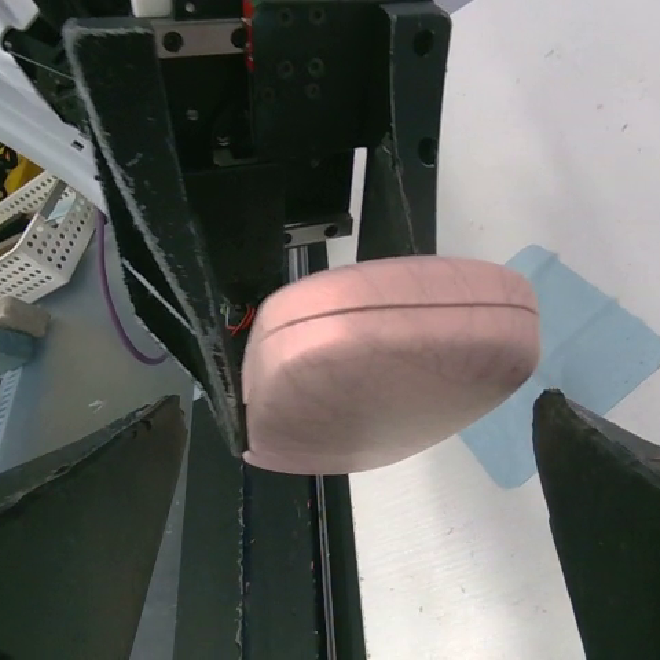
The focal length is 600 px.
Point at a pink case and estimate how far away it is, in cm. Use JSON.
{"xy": [396, 343], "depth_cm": 10.7}
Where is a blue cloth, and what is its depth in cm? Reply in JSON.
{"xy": [607, 351], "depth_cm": 37.4}
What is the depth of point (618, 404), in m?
0.35
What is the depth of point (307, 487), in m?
0.45
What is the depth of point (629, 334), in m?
0.37
